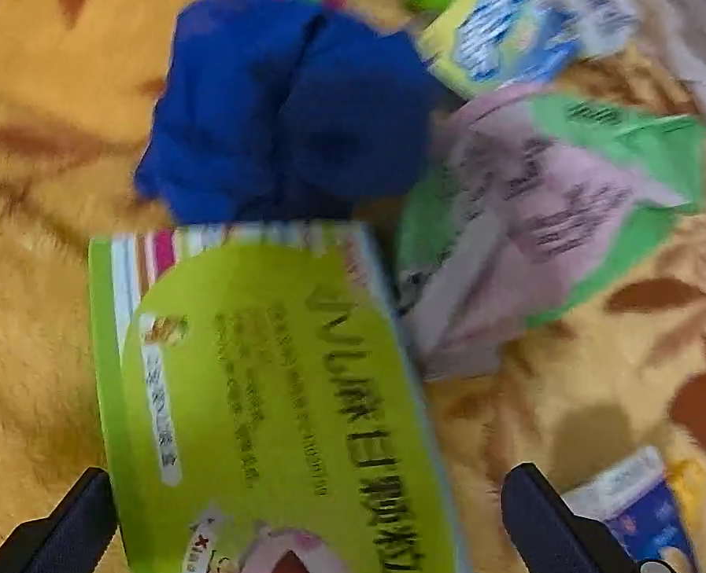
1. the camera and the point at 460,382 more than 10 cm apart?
yes
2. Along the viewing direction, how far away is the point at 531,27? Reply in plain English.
The point at 531,27 sits 18.4 cm from the camera.
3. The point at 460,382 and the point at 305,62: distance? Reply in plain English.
The point at 460,382 and the point at 305,62 are 13.1 cm apart.
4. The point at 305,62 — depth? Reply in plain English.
The distance from the camera to the point at 305,62 is 12.9 cm.
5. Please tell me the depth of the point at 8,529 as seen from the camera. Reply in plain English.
The point at 8,529 is at a depth of 10.2 cm.
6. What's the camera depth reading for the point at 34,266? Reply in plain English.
The distance between the lens and the point at 34,266 is 13.9 cm.
